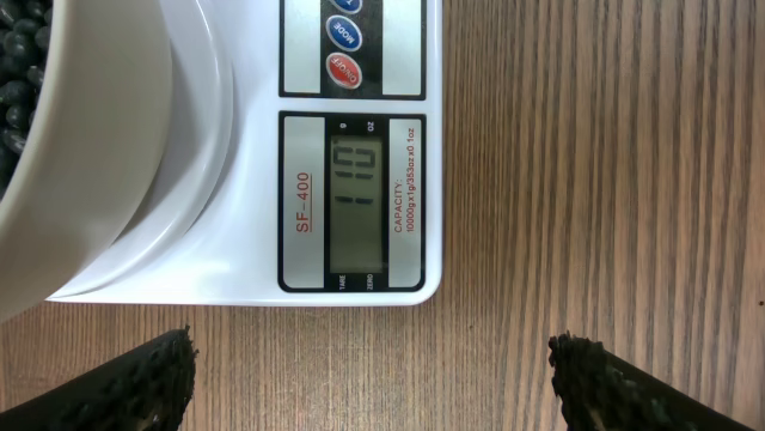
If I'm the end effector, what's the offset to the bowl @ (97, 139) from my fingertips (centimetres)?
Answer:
5.8 centimetres to the left, 5.2 centimetres up and 0.7 centimetres forward
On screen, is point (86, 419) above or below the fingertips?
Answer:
below
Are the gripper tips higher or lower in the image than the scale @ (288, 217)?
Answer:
lower
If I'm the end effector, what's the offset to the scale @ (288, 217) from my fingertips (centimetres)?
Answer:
3.5 centimetres to the left, 0.8 centimetres up and 6.0 centimetres forward
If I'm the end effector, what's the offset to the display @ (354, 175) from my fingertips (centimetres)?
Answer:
1.1 centimetres to the left, 2.1 centimetres up and 6.8 centimetres forward
